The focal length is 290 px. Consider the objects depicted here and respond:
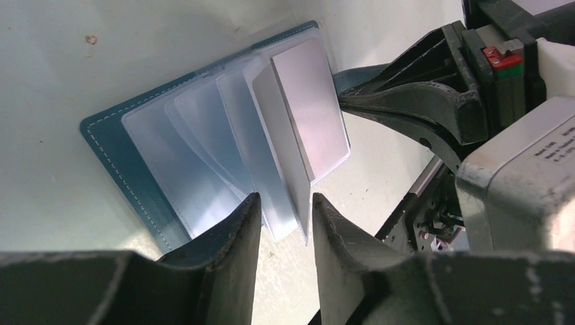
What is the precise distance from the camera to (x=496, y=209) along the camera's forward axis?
71 mm

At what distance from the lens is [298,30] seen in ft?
0.637

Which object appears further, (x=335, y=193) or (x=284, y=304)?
(x=335, y=193)

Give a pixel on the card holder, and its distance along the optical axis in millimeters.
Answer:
(115, 145), 133 millimeters

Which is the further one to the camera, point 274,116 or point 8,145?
point 274,116

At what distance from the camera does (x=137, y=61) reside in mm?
134

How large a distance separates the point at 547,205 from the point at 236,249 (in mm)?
74

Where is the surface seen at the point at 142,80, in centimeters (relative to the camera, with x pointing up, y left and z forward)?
(3.9, 6.9, 13.7)

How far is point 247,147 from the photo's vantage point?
0.559 feet

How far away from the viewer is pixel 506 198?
0.225ft

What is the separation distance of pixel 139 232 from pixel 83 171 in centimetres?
4.0

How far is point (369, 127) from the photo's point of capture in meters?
0.267

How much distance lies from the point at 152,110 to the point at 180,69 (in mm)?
26

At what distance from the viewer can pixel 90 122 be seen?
125 millimetres

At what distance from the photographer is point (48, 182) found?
0.119 m

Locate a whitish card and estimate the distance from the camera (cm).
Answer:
(310, 108), 18.8 cm

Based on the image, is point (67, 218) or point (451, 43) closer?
point (67, 218)

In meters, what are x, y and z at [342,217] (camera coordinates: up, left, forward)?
(-0.020, -0.019, 0.107)
